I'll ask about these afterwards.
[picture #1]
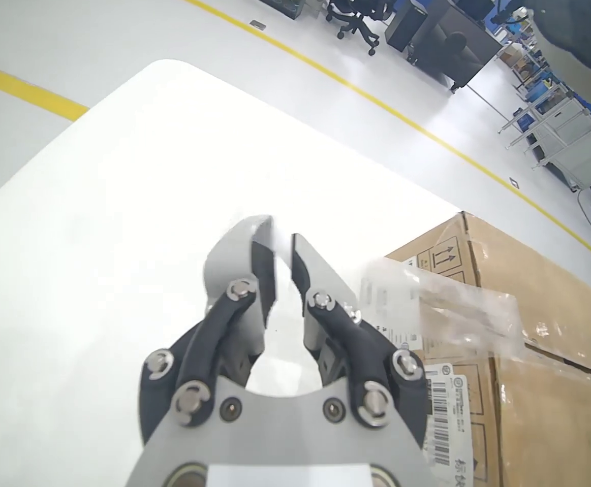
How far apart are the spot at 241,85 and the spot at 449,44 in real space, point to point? 270.2cm
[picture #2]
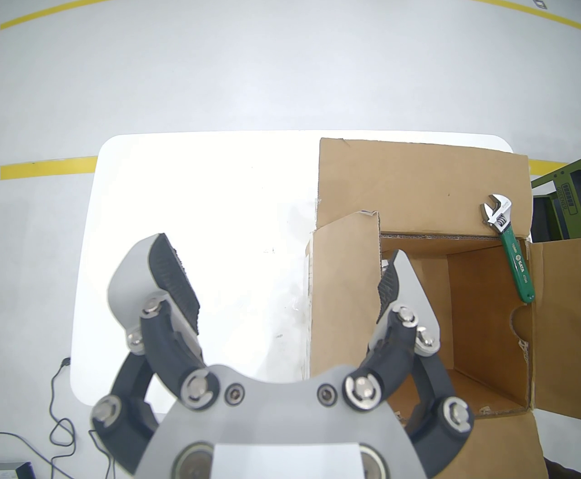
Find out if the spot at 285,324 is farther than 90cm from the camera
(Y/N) N
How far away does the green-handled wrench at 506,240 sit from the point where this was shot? 28.4cm
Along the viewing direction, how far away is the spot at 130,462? 5.0cm
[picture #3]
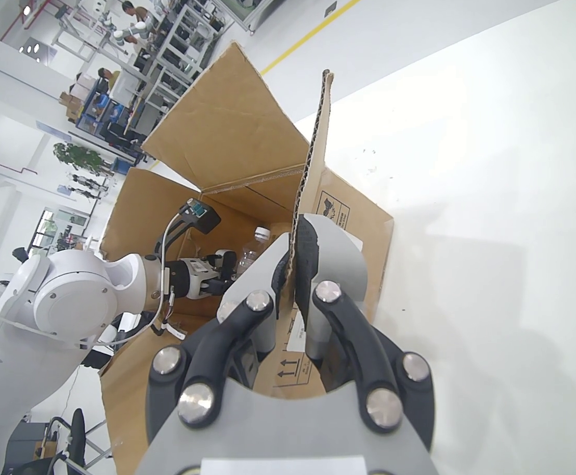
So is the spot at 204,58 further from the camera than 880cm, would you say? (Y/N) N
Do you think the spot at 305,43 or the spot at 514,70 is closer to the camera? The spot at 514,70
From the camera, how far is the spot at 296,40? 217.6cm
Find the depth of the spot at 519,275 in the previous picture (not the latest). 28.1cm
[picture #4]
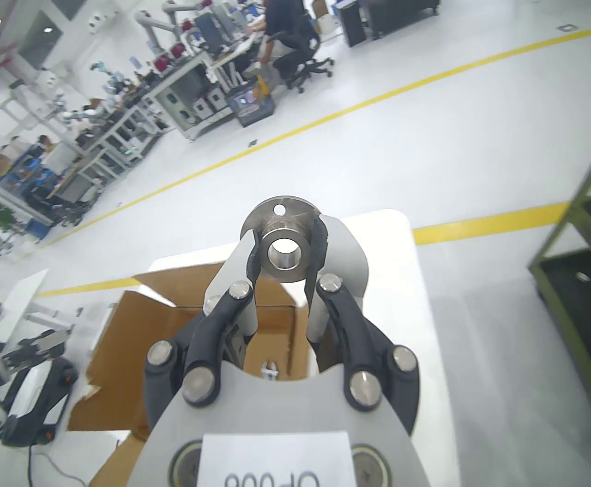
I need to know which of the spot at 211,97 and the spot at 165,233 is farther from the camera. The spot at 211,97
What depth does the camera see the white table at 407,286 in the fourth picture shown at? 43.7cm
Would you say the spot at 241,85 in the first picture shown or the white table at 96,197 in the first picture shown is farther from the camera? The spot at 241,85 in the first picture shown
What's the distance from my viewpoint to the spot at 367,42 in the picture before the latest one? 146.1cm
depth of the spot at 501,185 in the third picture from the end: 29.3cm
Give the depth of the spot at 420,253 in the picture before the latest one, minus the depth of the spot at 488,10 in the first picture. -212.9cm
